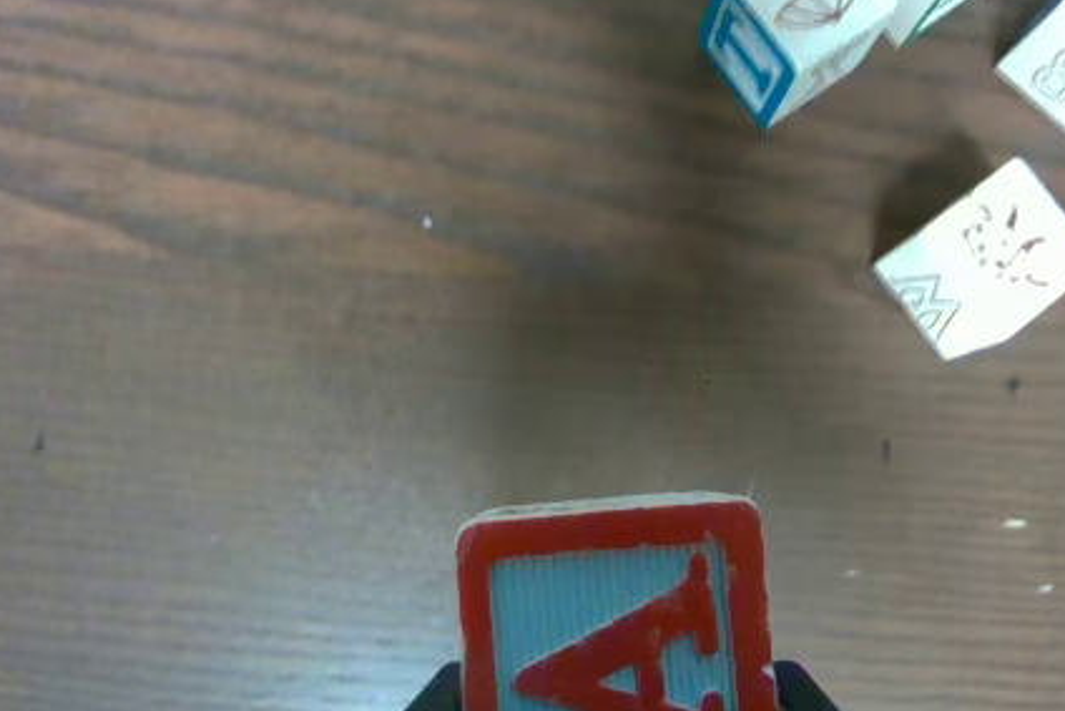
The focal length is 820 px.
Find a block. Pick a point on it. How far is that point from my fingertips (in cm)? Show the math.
Where the fingertips would meet: pixel (610, 709), depth ≈ 9.5 cm
Block: pixel (616, 604), depth ≈ 7.8 cm
Forward = object depth - fingertip depth = 7.8 - 9.5 = -1.7 cm
Right of the fingertips ≈ 0.1 cm
Down from the fingertips ≈ -1.6 cm
Distance = √(forward² + right² + down²) = √((-1.7)² + 0.1² + (-1.6)²) = 2.3 cm
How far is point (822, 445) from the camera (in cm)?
20.3
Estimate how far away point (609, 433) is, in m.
0.199
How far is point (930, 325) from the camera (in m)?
0.202
